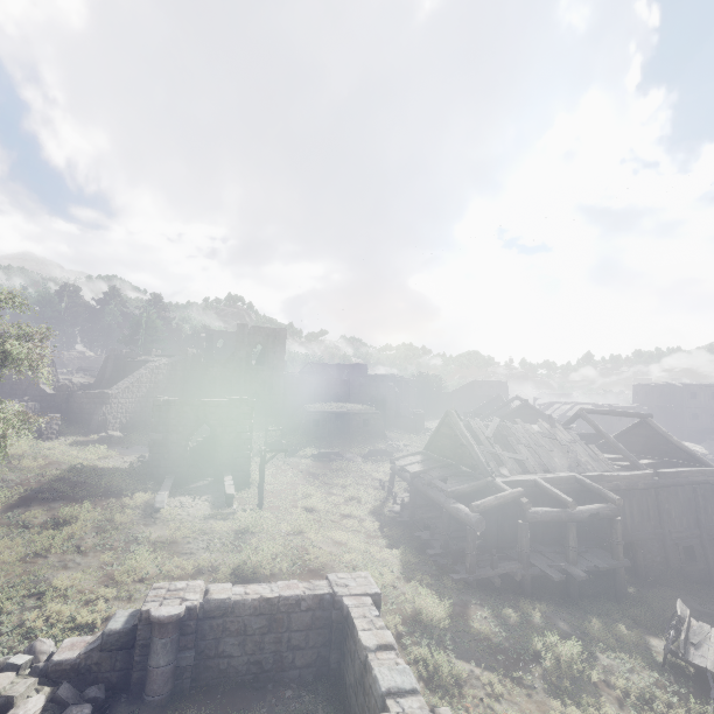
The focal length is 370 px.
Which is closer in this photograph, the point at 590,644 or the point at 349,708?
the point at 349,708

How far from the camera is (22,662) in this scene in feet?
28.3

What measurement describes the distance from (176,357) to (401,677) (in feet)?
133

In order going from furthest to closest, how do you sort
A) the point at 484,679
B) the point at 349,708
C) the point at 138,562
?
the point at 138,562 → the point at 484,679 → the point at 349,708

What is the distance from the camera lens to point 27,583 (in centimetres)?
1192

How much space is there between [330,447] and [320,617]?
26557 millimetres

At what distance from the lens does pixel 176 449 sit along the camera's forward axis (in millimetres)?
22916

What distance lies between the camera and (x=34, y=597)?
37.2 feet

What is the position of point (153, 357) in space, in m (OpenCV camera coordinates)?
(-22.55, 0.20, 41.12)

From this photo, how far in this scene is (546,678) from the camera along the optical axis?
35.7 ft

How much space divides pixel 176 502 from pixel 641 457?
28.5 meters

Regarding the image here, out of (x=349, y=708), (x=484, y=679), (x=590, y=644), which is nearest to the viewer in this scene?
(x=349, y=708)

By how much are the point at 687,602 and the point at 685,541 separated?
3.55 metres

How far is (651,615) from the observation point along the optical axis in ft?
47.6

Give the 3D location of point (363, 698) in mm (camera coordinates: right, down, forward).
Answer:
(128, 7168, 7767)

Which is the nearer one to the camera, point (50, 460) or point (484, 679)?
point (484, 679)

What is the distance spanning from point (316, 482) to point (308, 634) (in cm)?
1773

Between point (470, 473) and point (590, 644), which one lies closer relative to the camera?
point (590, 644)

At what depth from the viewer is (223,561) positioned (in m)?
14.2

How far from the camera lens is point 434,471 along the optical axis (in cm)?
2163

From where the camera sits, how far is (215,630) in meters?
9.29

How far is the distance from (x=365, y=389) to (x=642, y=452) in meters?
30.6

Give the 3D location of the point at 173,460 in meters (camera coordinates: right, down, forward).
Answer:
(-11.30, 6.42, 22.80)
